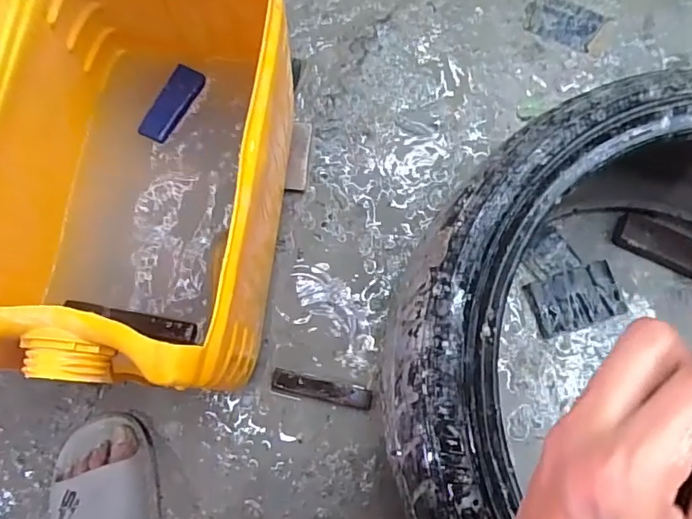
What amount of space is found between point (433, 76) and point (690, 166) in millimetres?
347

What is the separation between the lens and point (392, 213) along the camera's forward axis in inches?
26.55

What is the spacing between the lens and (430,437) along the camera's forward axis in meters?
0.390

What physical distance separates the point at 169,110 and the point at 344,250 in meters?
0.268

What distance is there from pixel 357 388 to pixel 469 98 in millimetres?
421

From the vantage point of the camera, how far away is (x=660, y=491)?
16.6 centimetres

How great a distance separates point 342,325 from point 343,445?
0.139m

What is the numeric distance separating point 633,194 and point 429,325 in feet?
1.330

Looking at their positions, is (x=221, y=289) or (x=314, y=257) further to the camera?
(x=314, y=257)

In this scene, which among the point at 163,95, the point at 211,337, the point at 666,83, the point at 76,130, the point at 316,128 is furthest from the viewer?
the point at 316,128

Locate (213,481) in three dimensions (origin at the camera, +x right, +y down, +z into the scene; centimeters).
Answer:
(-15.1, 25.4, 59.1)

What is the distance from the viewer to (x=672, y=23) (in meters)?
0.768

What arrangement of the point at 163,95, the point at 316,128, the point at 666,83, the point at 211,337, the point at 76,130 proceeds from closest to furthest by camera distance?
1. the point at 211,337
2. the point at 666,83
3. the point at 76,130
4. the point at 163,95
5. the point at 316,128

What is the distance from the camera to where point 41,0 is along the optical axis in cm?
49.6

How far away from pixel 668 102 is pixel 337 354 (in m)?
0.425

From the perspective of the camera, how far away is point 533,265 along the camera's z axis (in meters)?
0.658

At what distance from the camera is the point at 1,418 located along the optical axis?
599 mm

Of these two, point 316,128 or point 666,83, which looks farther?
point 316,128

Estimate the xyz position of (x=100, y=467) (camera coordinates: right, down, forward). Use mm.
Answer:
(-266, 226, 562)

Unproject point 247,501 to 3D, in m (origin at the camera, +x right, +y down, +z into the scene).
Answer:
(-0.111, 0.274, 0.585)

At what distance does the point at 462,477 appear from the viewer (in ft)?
1.235

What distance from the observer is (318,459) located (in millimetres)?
596

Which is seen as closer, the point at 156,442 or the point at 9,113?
the point at 9,113
